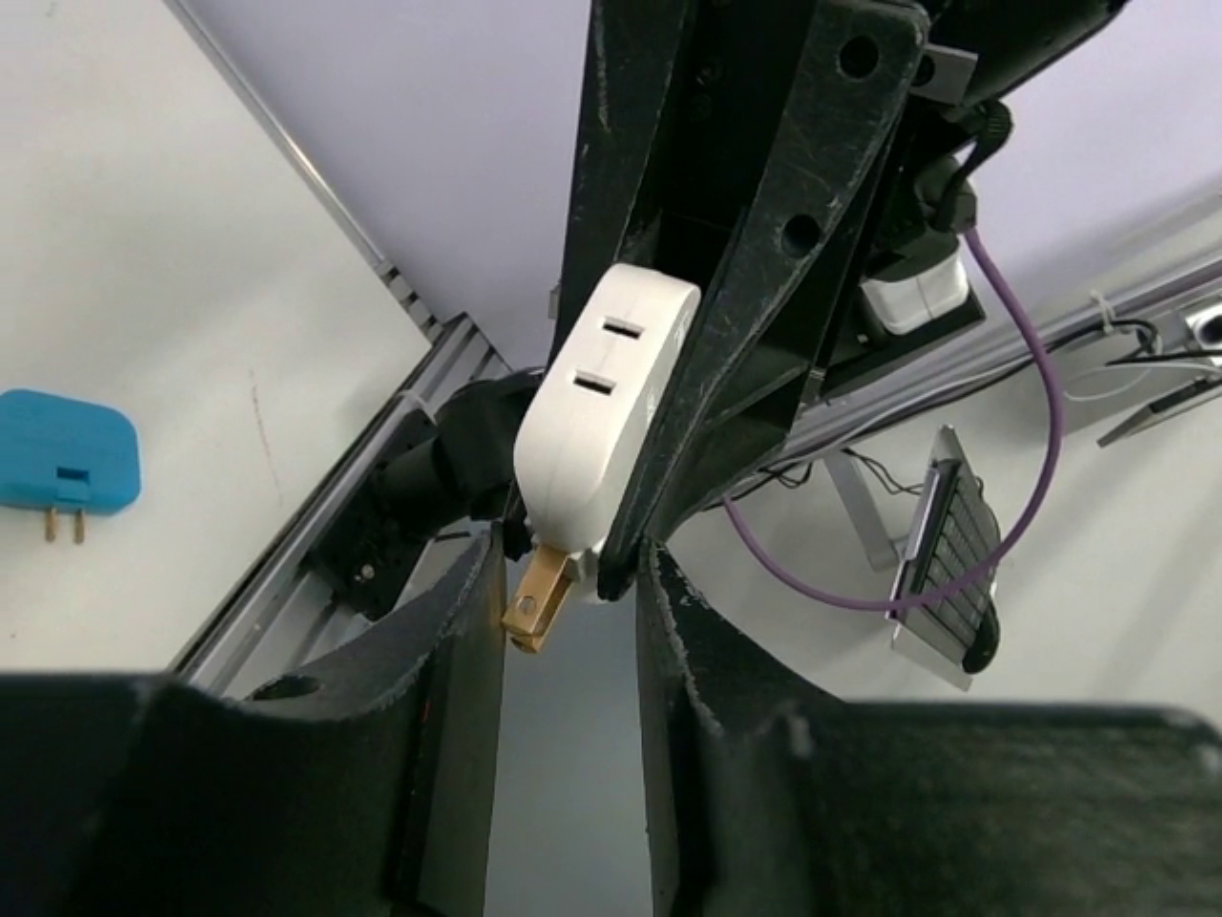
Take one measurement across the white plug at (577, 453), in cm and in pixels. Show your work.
True size ≈ 2.3 cm
Opposite edges: (521, 432), (629, 474)
Size in pixels = √((629 - 521)² + (474 - 432)²) = 116 px
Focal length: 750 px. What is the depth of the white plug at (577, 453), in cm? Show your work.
Distance = focal length × true size / size in pixels = 750 × 2.3 / 116 = 14.9 cm
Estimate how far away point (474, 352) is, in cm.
77.5
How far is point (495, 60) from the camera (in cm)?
64.7
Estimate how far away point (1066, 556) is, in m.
0.968
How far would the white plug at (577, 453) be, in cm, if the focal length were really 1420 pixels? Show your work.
Distance = focal length × true size / size in pixels = 1420 × 2.3 / 116 = 28.2 cm
